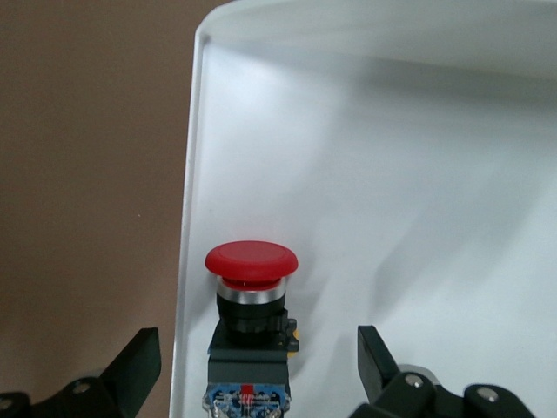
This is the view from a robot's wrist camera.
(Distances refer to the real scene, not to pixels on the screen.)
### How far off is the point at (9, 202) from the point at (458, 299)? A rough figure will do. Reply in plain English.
37 cm or so.

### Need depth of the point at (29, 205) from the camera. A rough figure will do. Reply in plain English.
Somewhere near 30 cm.

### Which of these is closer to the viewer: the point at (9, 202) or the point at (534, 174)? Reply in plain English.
The point at (534, 174) is the nearer one.

